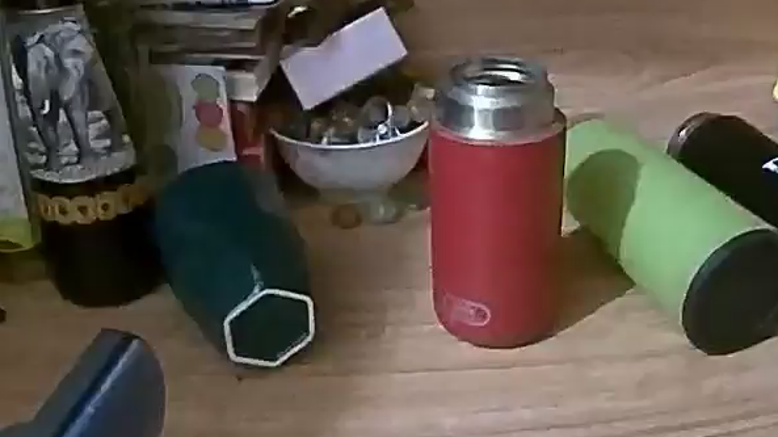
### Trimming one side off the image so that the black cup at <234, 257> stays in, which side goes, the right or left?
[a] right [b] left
[a] right

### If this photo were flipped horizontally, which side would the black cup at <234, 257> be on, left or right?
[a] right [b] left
[a] right

